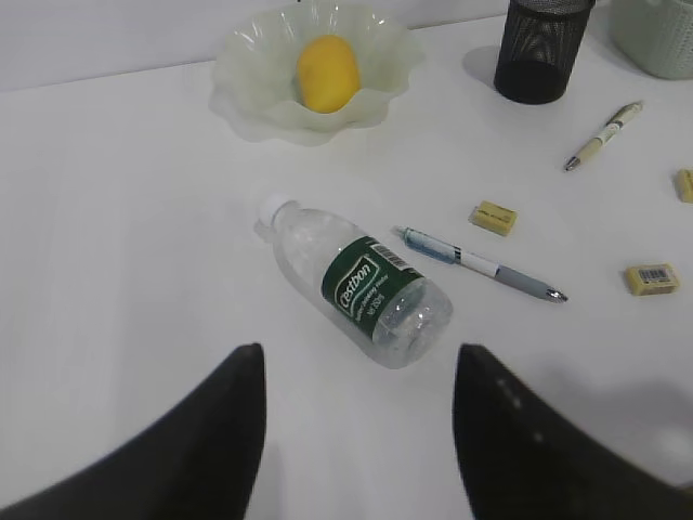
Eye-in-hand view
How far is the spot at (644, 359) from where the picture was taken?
Roughly 37.8 cm.
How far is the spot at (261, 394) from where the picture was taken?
Roughly 11.5 cm.
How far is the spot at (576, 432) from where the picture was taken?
Roughly 8.3 cm.
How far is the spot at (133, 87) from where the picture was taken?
Roughly 61.9 cm.
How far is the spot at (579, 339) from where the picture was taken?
Roughly 39.0 cm.
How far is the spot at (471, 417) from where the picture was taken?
Roughly 10.4 cm.
